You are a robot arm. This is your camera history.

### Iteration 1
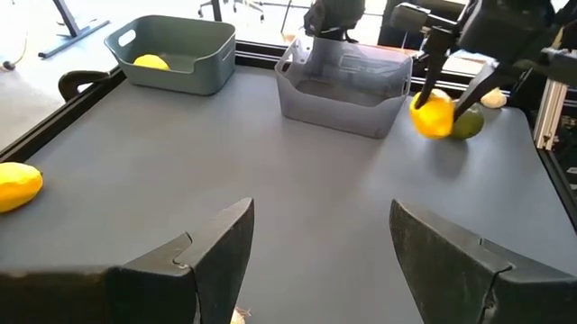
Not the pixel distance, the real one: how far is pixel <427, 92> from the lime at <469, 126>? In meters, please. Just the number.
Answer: 0.138
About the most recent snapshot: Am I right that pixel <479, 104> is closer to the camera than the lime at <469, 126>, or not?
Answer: no
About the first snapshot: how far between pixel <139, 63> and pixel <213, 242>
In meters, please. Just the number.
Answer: 0.526

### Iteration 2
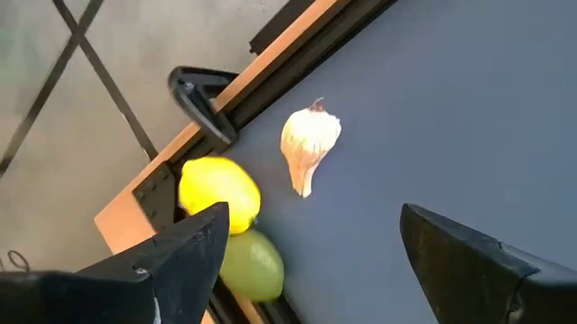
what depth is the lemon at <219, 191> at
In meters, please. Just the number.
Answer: 0.210
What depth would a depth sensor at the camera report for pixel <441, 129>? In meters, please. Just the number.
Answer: 0.187
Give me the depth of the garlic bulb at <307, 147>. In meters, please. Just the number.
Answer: 0.184
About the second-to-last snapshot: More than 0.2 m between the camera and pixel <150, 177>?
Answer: yes
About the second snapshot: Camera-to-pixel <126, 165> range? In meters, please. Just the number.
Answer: 1.520
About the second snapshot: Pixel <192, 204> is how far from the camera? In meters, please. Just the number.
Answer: 0.215
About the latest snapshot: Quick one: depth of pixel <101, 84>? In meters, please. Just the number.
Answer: 1.487
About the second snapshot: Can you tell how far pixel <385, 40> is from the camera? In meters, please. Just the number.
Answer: 0.190
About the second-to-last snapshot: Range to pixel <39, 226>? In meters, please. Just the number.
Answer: 0.329
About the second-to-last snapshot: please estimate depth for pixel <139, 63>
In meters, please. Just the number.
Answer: 0.498
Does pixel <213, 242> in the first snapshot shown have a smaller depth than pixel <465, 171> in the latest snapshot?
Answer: yes
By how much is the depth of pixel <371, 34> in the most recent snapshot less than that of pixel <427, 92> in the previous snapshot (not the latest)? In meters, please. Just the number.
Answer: 0.145
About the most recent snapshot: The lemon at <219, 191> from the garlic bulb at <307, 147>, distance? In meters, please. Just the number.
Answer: 0.073
